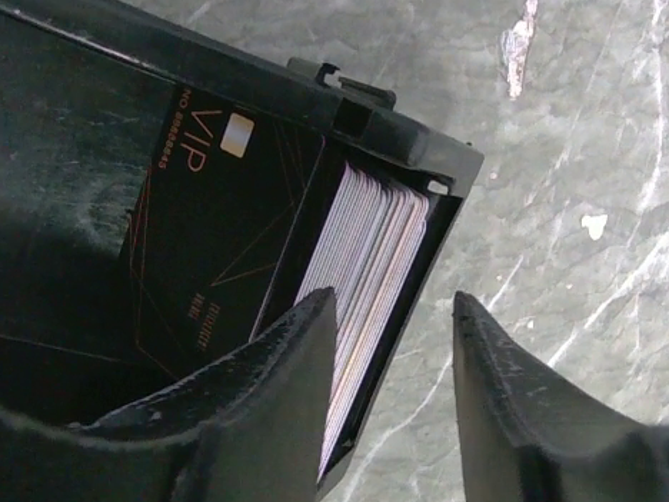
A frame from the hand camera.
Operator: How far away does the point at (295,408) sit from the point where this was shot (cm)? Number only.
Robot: 10.7
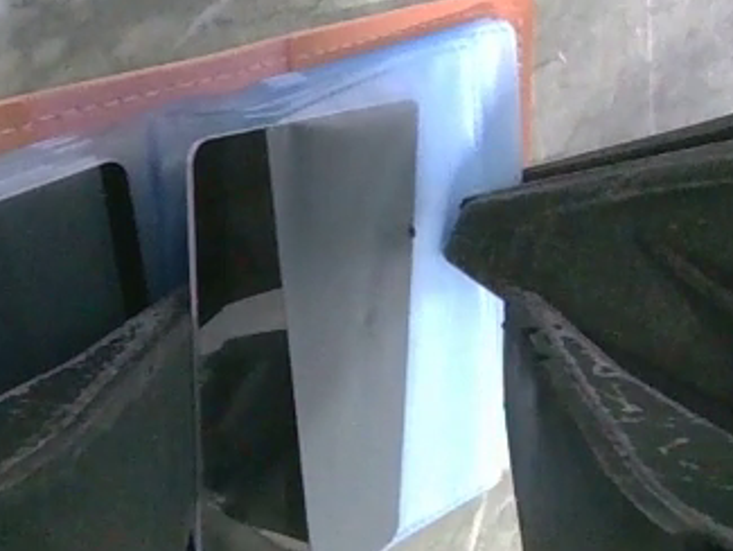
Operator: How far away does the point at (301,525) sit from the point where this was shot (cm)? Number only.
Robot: 17.2
